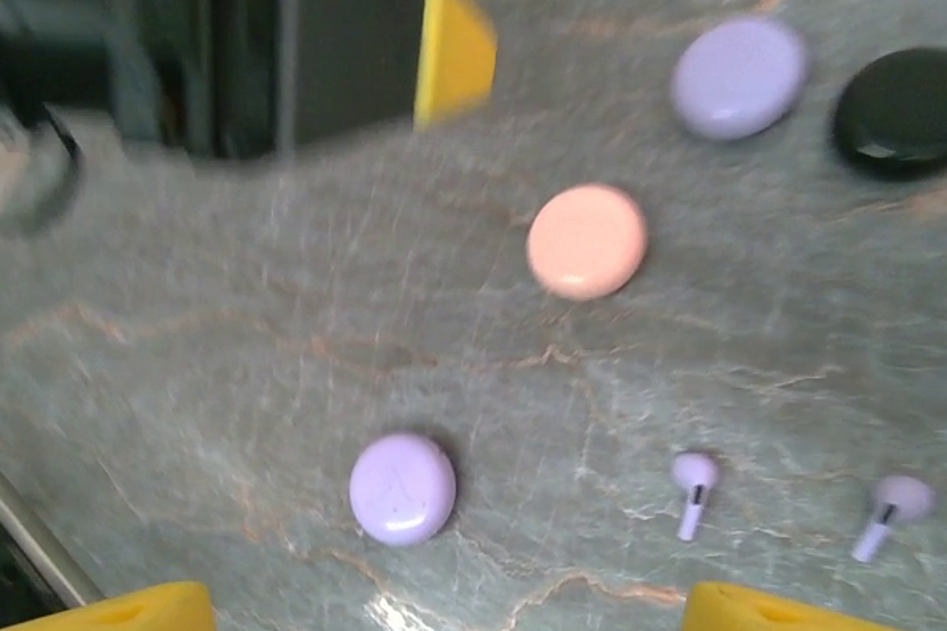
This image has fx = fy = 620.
Q: Which edge of the image, left or right, should be trimmed inward to remove the pale lavender earbud at (x=695, y=469) while keeping the black disc at (x=889, y=126)?
A: Left.
Q: If you push the pale lavender earbud at (x=695, y=469) sideways from its right side, as seen from the camera, does it move toward the gripper or away from the gripper?
A: Toward the gripper.
